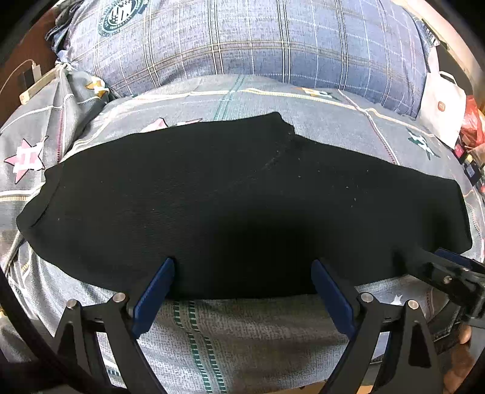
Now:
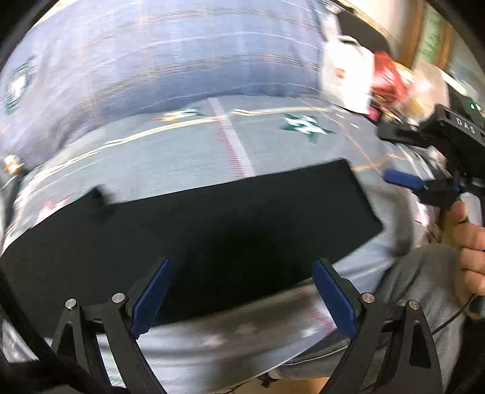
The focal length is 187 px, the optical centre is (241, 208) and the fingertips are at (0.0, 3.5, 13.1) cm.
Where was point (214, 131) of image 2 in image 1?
[360, 118]
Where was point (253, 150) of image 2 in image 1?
[395, 147]
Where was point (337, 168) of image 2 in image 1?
[455, 185]
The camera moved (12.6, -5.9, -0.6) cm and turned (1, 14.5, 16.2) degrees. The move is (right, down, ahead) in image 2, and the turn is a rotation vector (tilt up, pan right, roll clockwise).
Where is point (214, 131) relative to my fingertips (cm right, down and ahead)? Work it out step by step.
In image 1: (360, 118)
Lens distortion: too large to triangulate
Depth by eye ≈ 27.7 cm
Right of the camera ≈ -4.4 cm
Down from the camera ≈ -12.1 cm
From the fingertips = (right, down, depth) - fingertips = (-4.4, -12.1, 27.7) - (0.0, 3.5, 13.1) = (-4.4, -15.6, 14.6) cm
Would the fingertips close on that exact spot? no
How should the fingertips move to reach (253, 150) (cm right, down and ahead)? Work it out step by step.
In image 1: (395, 147)
Lens distortion: too large to triangulate
Depth by eye ≈ 25.2 cm
Right of the camera ≈ 1.6 cm
Down from the camera ≈ -8.0 cm
From the fingertips = (right, down, depth) - fingertips = (1.6, -8.0, 25.2) - (0.0, 3.5, 13.1) = (1.6, -11.5, 12.1) cm
Would the fingertips close on that exact spot? no
